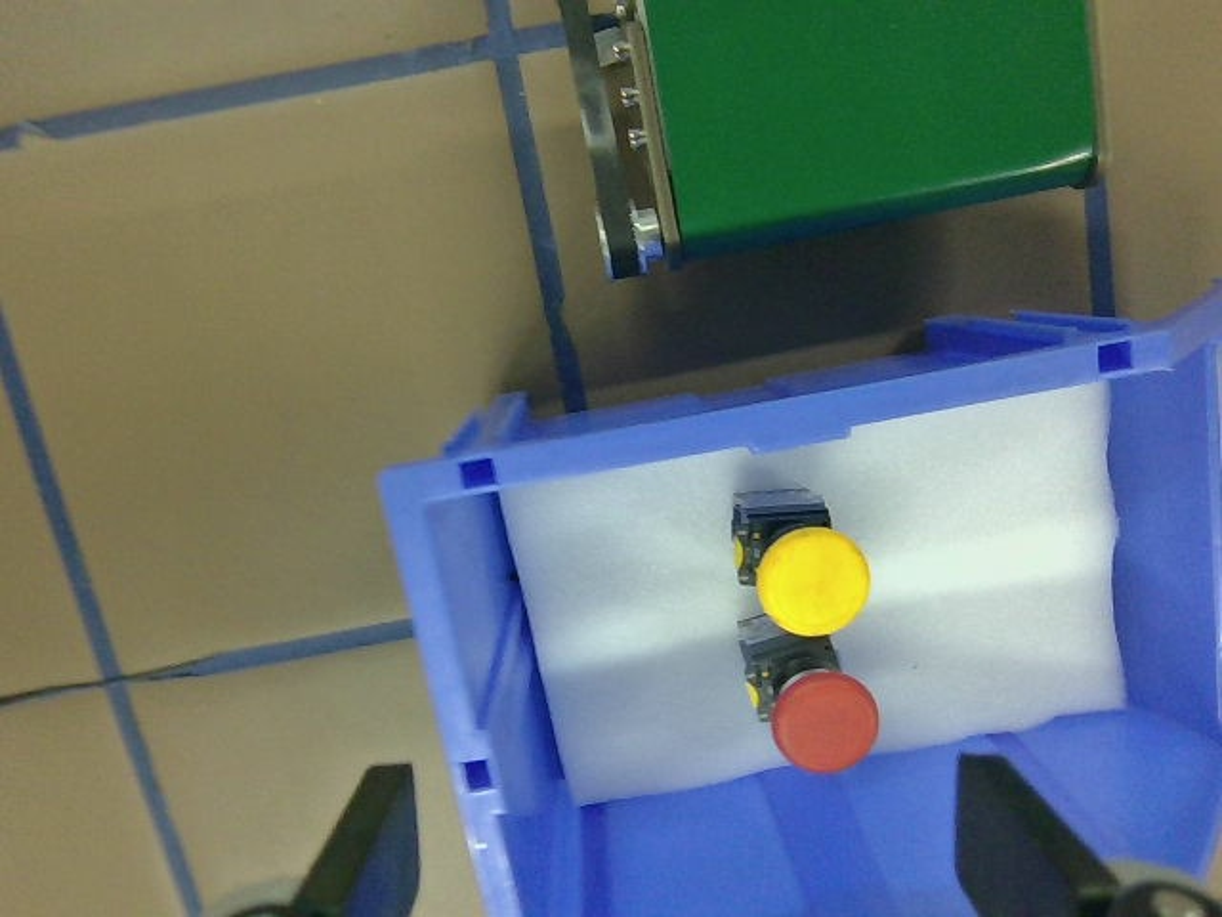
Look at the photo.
The vertical direction in the picture that takes the yellow cap at 812,577 to the red button is down.
For the yellow cap at 812,577 to be centred across the width of the image, it must move to the left.
